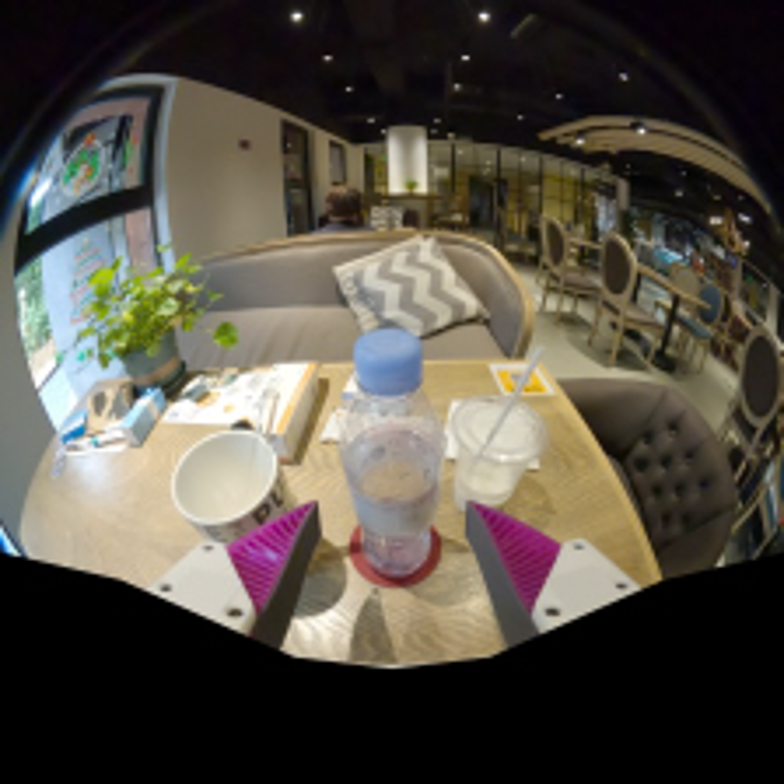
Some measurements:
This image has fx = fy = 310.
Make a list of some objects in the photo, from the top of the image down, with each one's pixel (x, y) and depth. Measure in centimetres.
- wooden dining chair: [617, 271], 160.9 cm
- wooden dining chair: [565, 278], 230.2 cm
- gray zigzag pillow: [418, 292], 110.9 cm
- gray sofa: [285, 299], 138.3 cm
- yellow card: [505, 376], 52.2 cm
- white book: [278, 400], 38.1 cm
- clear plastic bottle: [393, 442], 14.5 cm
- clear plastic cup: [484, 474], 24.9 cm
- white paper cup: [229, 484], 22.4 cm
- red round coaster: [362, 565], 25.6 cm

